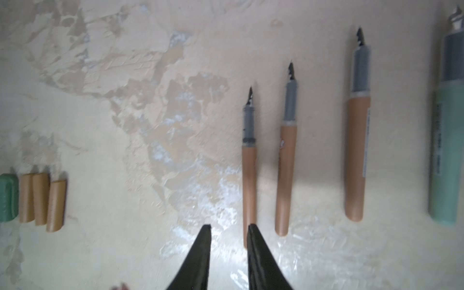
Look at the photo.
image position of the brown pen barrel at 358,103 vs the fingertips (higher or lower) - higher
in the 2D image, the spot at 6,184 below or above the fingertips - above
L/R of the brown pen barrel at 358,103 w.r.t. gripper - right
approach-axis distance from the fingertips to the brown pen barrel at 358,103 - 1.8 inches
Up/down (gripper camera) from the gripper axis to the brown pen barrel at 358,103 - up
